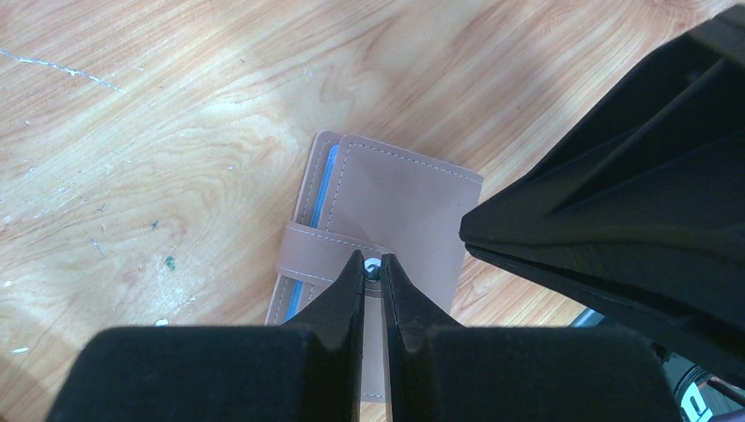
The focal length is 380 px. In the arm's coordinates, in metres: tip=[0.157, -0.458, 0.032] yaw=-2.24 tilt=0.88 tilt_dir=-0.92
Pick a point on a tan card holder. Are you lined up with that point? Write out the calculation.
Tan card holder: pixel (386, 200)
Spot straight below the gripper: (360, 253)
Gap right in the picture ≈ 0.012 m
Gap up in the picture ≈ 0.025 m
Picture right, in the arm's axes = (cos(yaw), sin(yaw)) = (cos(-2.24), sin(-2.24)) = (-0.620, -0.784)
Picture up, in the arm's axes = (-sin(yaw), cos(yaw)) = (0.784, -0.620)
Move = gap right * picture right + gap up * picture up = 0.012 * (-0.620, -0.784) + 0.025 * (0.784, -0.620) = (0.012, -0.025) m
Target = tip + move = (0.157, -0.458) + (0.012, -0.025) = (0.169, -0.483) m
Distance to move = sqrt(0.012^2 + (-0.025)^2) = 0.028 m
Lined up (within 0.02 m)? 0.028 >= 0.02, so no
